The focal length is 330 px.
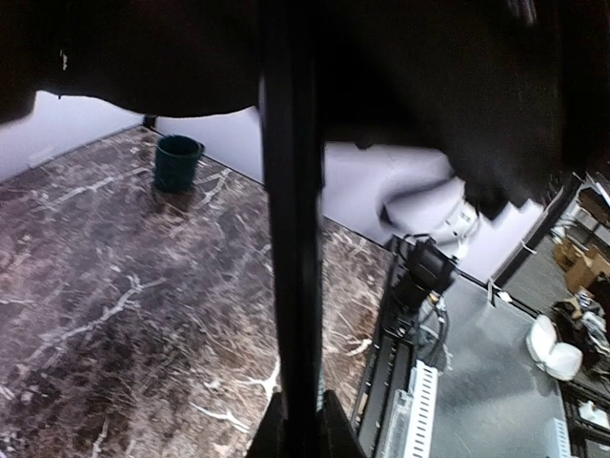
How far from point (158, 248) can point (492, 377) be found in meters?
0.63

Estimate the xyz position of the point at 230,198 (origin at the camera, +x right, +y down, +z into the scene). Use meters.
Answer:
(-0.134, -0.063, 0.648)

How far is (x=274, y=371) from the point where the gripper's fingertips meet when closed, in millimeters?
324

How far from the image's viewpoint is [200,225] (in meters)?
0.56

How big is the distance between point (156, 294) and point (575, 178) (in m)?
0.82

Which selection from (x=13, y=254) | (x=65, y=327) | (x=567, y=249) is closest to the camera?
(x=65, y=327)

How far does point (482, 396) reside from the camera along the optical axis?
0.45 m

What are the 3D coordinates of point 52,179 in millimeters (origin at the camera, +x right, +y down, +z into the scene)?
(-466, -96, 498)

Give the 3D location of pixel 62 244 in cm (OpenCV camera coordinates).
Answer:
(-35.5, 2.2, 40.7)

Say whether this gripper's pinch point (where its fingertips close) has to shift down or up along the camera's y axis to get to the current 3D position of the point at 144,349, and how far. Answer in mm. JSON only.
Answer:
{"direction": "down", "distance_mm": 89}

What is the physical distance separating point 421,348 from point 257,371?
284 mm

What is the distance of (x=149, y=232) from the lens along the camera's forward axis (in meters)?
0.50

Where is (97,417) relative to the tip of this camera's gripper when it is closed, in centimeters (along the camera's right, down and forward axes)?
(-21.2, 14.2, 16.8)

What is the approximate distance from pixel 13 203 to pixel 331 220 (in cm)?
64.0

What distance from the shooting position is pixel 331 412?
7.6cm

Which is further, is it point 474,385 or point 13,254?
point 474,385

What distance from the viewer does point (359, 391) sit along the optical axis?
40.2 centimetres

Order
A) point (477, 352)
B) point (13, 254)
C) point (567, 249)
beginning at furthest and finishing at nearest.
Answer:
point (567, 249) → point (477, 352) → point (13, 254)

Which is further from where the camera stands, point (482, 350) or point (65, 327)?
point (482, 350)

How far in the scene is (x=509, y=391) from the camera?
47.1 centimetres

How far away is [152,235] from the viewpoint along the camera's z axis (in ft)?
1.63

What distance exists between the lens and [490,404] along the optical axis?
43.8 cm

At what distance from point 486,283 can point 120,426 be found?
2.661 ft

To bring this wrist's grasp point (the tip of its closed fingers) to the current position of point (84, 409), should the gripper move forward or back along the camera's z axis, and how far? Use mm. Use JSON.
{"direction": "forward", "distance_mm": 167}

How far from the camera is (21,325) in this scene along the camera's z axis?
289 mm

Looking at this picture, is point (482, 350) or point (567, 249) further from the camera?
point (567, 249)

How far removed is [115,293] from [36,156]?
407mm
